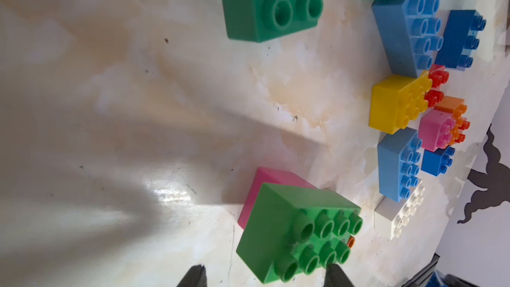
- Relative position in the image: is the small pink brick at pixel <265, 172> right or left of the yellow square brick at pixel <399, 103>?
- Left.
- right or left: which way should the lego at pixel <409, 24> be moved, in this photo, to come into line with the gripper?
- Left.
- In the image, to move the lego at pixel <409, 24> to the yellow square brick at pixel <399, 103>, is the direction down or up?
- Down.
